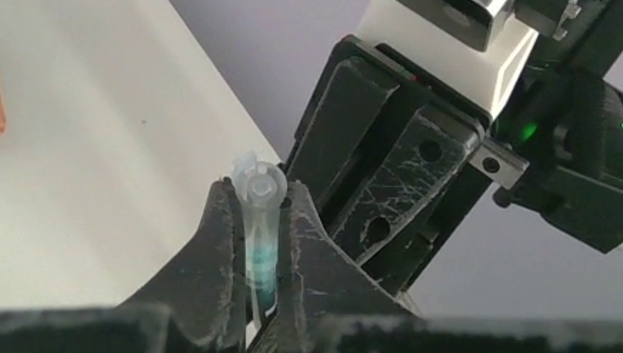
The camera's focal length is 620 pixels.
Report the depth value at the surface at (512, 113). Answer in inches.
11.5 inches
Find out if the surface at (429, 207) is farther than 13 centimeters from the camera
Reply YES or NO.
YES
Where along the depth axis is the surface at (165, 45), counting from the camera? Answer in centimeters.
68.1 centimeters
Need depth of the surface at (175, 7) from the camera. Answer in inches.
31.1 inches
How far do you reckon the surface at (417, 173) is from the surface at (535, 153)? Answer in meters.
0.107 meters
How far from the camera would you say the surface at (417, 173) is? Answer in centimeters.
21.6 centimeters
